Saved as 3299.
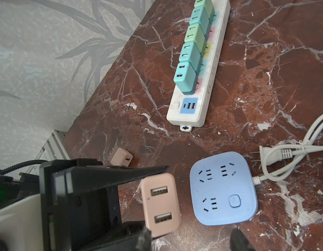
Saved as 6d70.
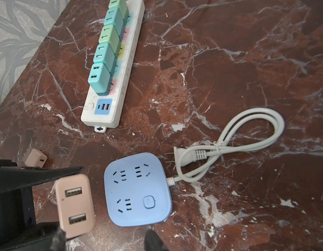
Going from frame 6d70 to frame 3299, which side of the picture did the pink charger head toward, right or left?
right
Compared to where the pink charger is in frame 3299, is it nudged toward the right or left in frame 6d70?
left
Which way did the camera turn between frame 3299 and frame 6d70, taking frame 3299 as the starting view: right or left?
right
